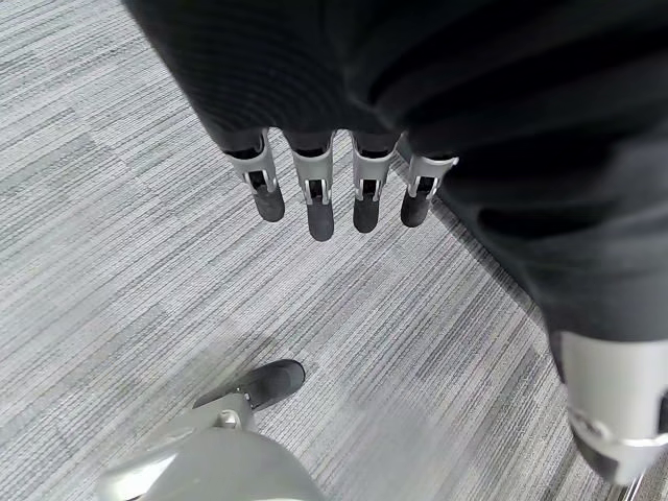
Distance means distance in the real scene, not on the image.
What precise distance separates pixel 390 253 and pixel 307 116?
21.89 inches

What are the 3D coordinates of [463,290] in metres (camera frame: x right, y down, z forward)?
(0.243, 0.042, 0.647)

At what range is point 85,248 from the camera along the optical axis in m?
0.488

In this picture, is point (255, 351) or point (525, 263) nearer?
point (525, 263)

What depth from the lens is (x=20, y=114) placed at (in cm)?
50.4

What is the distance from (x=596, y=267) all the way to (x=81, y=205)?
0.629 m

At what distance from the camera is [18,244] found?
46.6 centimetres

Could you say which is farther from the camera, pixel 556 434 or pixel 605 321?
pixel 556 434

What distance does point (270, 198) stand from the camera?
0.506 feet

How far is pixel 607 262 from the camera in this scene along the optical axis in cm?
6.4

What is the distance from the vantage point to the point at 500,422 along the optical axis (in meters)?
0.600

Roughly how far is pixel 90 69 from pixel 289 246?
44.3 cm

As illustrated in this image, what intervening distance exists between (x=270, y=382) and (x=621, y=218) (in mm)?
491

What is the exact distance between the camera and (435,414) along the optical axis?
57.4cm

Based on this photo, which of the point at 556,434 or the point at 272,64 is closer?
the point at 272,64

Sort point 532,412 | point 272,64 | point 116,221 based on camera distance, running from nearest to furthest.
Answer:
point 272,64 < point 116,221 < point 532,412

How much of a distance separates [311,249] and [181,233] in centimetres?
21.4

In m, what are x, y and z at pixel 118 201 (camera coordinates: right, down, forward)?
(-0.348, -0.106, 0.514)

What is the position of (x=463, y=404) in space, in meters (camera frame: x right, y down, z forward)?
(0.221, 0.244, 0.591)

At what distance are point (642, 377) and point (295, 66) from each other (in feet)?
0.333

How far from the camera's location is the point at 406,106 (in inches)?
2.53

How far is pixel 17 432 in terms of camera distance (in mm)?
421

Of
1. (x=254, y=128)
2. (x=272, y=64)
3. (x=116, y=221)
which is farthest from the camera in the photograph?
(x=116, y=221)
